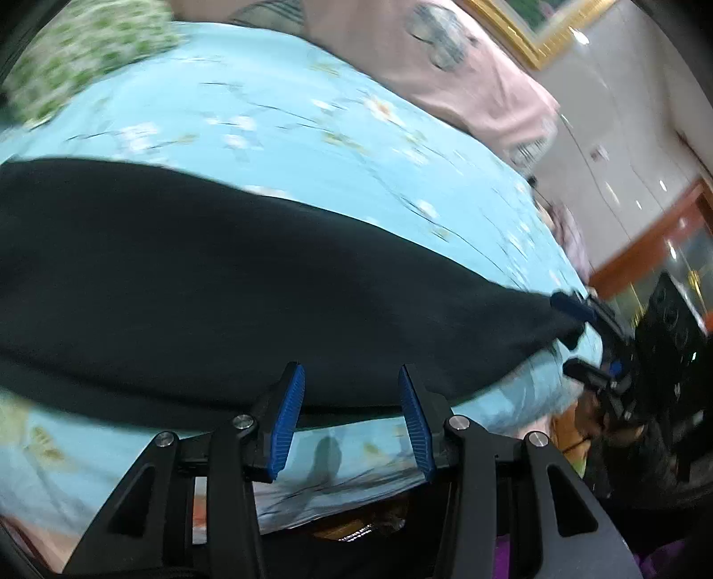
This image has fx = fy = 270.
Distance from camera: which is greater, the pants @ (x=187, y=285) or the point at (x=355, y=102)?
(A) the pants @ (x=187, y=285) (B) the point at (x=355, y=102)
(B) the point at (x=355, y=102)
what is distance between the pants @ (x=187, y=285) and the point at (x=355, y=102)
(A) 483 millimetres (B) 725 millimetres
(A) 483 millimetres
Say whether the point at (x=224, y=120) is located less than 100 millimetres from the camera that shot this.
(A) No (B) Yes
(A) No
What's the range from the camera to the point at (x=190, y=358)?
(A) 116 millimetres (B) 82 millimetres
(A) 116 millimetres
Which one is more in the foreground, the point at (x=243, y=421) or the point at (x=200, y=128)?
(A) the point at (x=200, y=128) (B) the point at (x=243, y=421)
(B) the point at (x=243, y=421)
